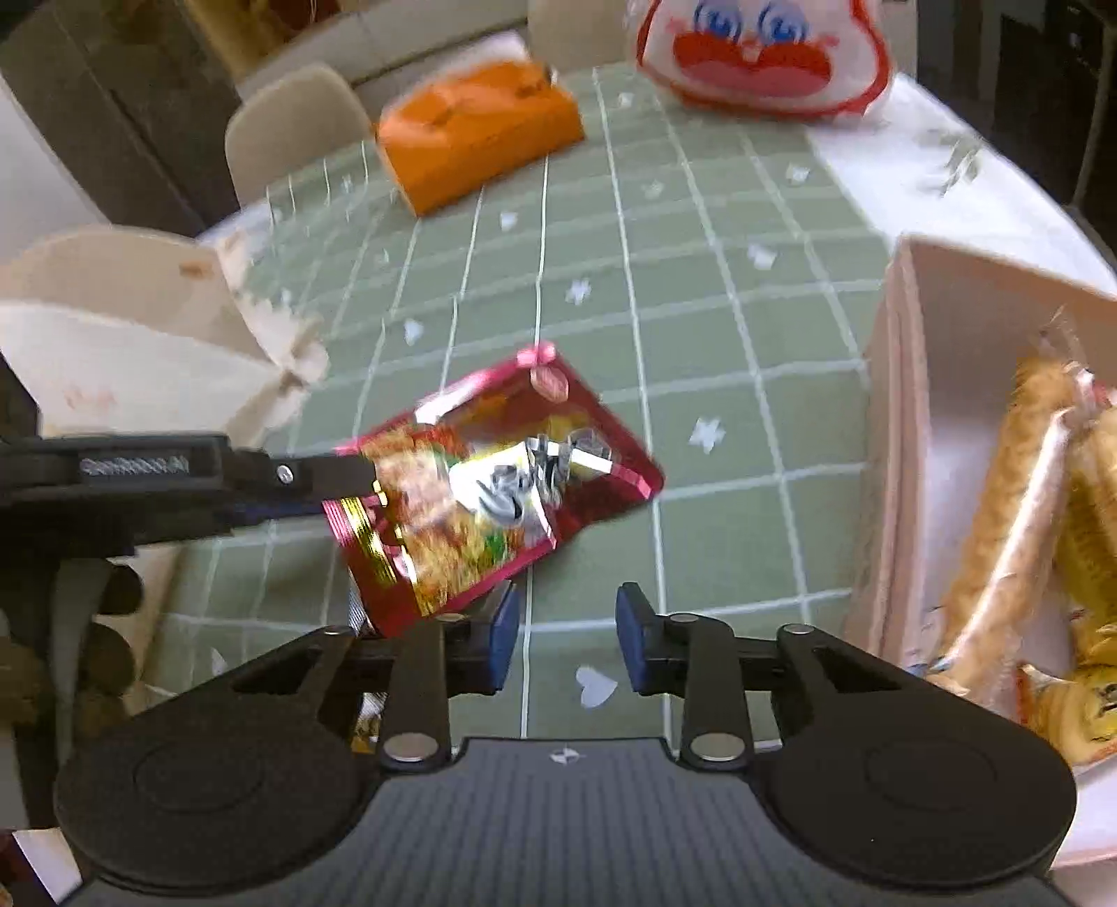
(1) Tell me how long the red foil snack packet is, end to end. Give it in metres.
Solution: 0.124 m or so.
(2) Tell me the distance from the viewpoint to the red foil snack packet. Give it in metres.
Solution: I'd estimate 0.203 m.
(3) Distance, the red foil snack packet at (514, 458) to the orange box at (471, 127), in metres?
Solution: I get 0.281 m.
